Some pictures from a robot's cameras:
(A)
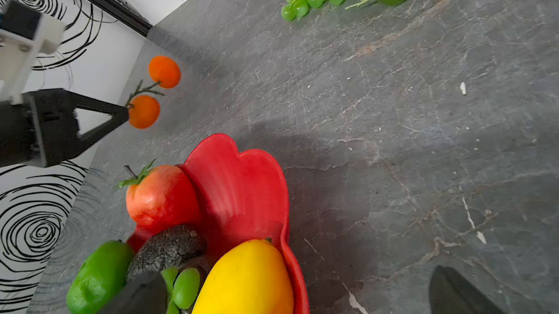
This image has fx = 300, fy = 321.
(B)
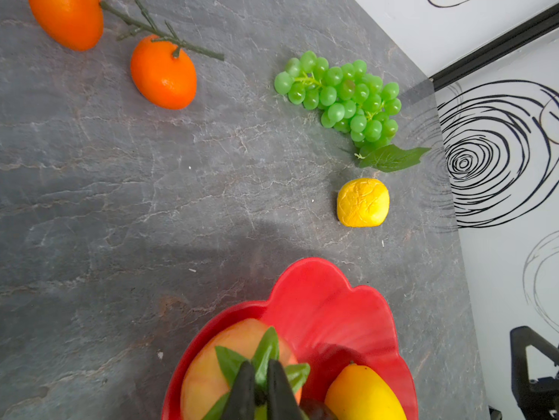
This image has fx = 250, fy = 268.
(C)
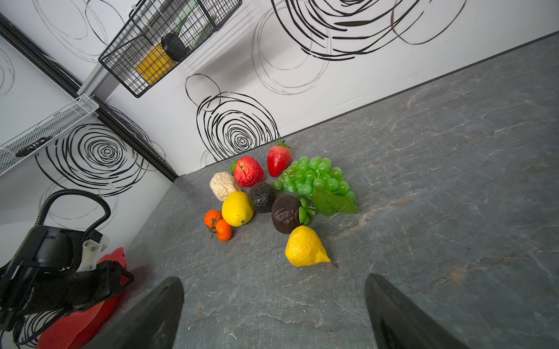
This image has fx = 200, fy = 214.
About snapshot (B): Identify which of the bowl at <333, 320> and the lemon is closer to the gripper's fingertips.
The bowl
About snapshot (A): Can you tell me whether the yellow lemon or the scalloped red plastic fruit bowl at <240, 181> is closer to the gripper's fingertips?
The yellow lemon
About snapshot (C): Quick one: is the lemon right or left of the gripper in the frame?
Right
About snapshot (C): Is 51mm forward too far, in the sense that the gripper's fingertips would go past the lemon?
No
